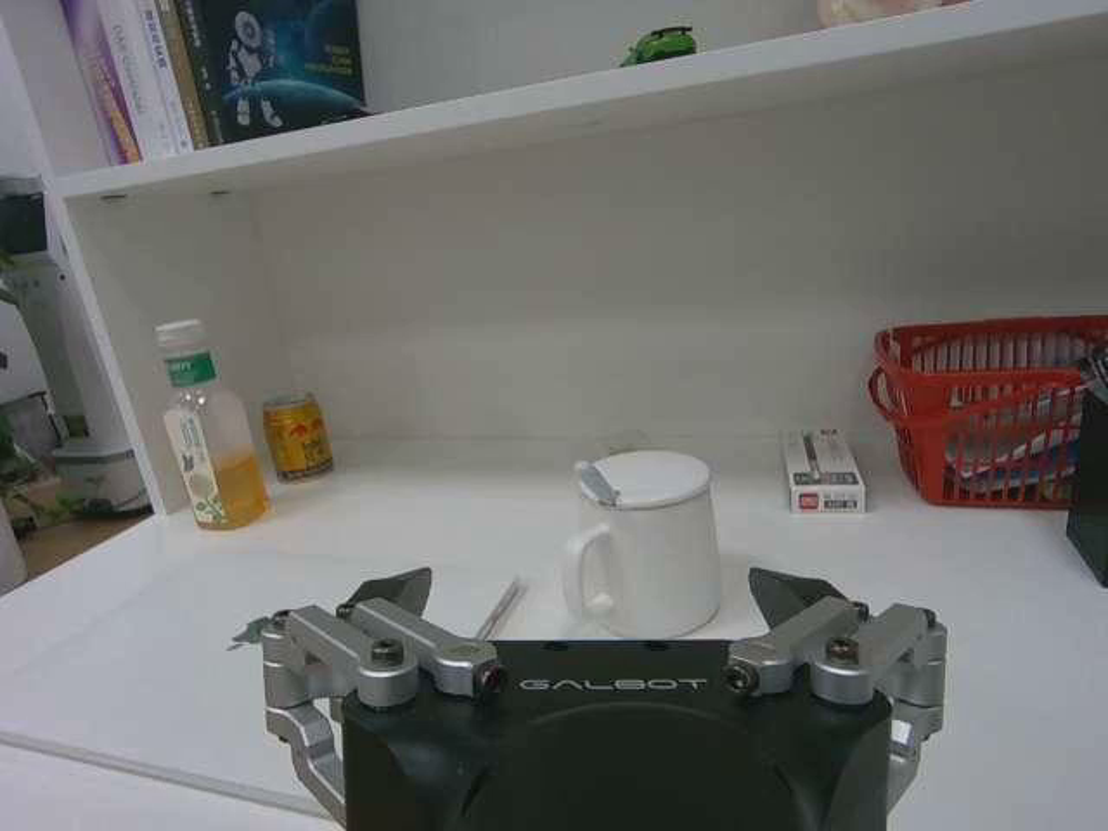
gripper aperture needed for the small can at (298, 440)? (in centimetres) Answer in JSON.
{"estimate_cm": 6.1}

